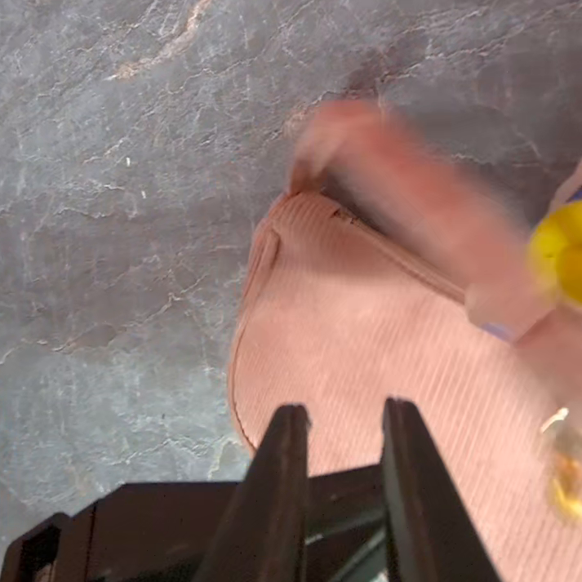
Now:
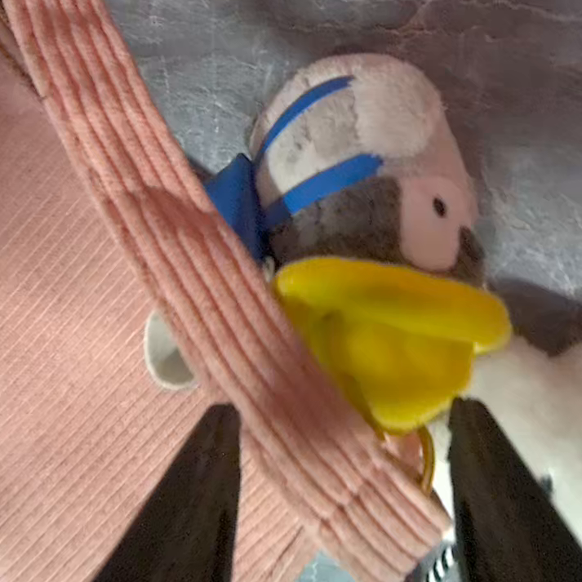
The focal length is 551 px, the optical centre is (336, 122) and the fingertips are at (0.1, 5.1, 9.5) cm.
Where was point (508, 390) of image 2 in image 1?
out of view
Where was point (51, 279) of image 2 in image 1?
[472, 414]
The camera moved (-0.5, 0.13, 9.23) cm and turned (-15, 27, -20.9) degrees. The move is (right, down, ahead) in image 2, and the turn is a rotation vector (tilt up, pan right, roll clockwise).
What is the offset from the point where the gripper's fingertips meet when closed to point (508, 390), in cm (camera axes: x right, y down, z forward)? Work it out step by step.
Same point in image 1: out of view, so can't triangulate
Depth: about 15.6 cm
Right of the camera: about 4.9 cm
Down from the camera: about 7.1 cm
Offset = (right, down, depth) - fingertips = (4.9, 7.1, 15.6) - (0.1, 5.1, 9.5) = (4.8, 2.0, 6.1) cm
Is that point where the fingertips would close? no
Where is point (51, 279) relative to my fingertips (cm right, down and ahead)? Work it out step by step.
Same point in image 1: (472, 414)
Lens distortion: small, but non-square pixels can throw off triangulation
Depth: about 17.5 cm
Right of the camera: about -9.1 cm
Down from the camera: about 4.7 cm
Offset = (right, down, depth) - fingertips = (-9.1, 4.7, 17.5) - (0.1, 5.1, 9.5) = (-9.2, -0.4, 8.0) cm
Is that point where the fingertips would close? no
